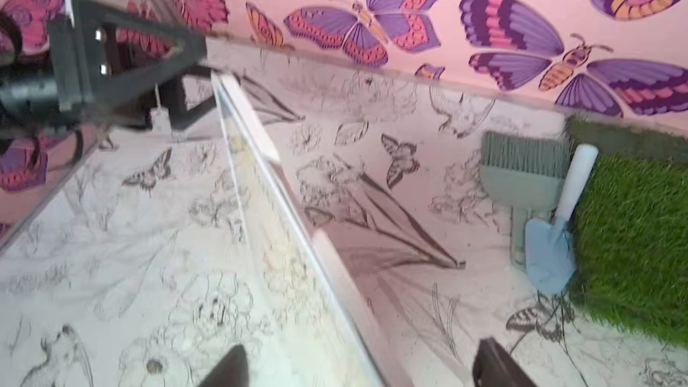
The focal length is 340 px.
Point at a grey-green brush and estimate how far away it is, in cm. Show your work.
Location: (521, 164)
Edges: (513, 264), (528, 138)
Size in the image = sqrt((528 - 513)**2 + (264 - 138)**2) = 127 px
Real size ~ 18.3 cm
Depth = focal length * real size / size in the image = 340 * 18.3 / 127 = 49.0 cm
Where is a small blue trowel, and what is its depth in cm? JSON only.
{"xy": [549, 248], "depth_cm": 43.0}
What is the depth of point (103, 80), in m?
0.227
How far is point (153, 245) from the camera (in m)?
0.501
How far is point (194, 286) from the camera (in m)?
0.464
